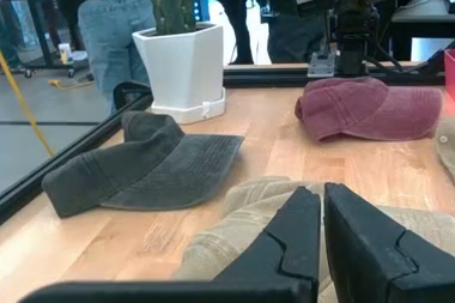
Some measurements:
**Question:** Taking the maroon hat at 364,109 as the reference point, is the grey hat at 159,171 to the right or to the left in the picture?
**Answer:** Left

**Question:** Does a forward move of 400 mm leave the gripper's fingertips short of the grey hat at 159,171? Answer yes or no.
**Answer:** No

**Question:** Down or up in the picture: which way must the grey hat at 159,171 go to end up at the maroon hat at 364,109?
**Answer:** Up

**Question:** Is advancing the gripper 1000 mm enough to take its fingertips past the maroon hat at 364,109? Answer yes or no.
**Answer:** Yes

